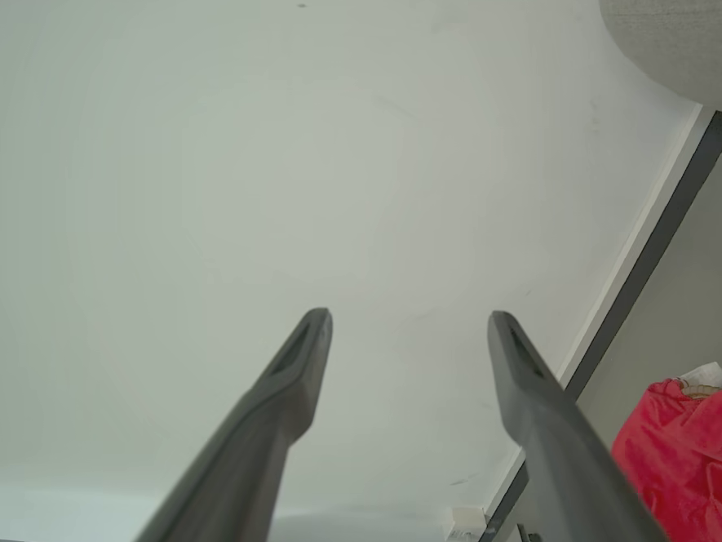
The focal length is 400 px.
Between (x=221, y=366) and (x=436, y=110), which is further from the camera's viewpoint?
(x=221, y=366)

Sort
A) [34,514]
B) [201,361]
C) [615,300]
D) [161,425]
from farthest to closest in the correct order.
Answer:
[34,514] → [161,425] → [201,361] → [615,300]

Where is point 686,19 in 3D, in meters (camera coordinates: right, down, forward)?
(0.211, -0.166, 0.236)

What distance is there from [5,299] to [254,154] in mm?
483

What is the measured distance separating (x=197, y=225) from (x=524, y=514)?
0.937 m

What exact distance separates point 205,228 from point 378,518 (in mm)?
854

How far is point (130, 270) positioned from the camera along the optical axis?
2.177ft

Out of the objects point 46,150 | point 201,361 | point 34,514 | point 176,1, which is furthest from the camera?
point 34,514

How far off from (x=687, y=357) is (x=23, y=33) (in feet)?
3.158

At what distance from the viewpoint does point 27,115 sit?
1.808ft

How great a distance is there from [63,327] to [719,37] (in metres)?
0.906

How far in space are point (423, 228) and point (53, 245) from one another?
55.0 centimetres

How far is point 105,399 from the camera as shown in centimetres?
80.5

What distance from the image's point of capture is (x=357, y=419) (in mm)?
826

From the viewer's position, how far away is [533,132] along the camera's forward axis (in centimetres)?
53.2

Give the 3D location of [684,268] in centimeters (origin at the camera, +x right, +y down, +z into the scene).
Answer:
(49.9, -0.6, 55.5)

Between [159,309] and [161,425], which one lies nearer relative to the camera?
[159,309]

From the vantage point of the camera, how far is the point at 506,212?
589 mm

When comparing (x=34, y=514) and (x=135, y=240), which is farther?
(x=34, y=514)

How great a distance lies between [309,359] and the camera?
0.094m

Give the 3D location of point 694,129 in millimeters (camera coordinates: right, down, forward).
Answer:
(464, -201, 503)

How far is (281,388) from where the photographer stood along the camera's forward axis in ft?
0.278

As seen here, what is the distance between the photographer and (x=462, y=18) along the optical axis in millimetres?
476
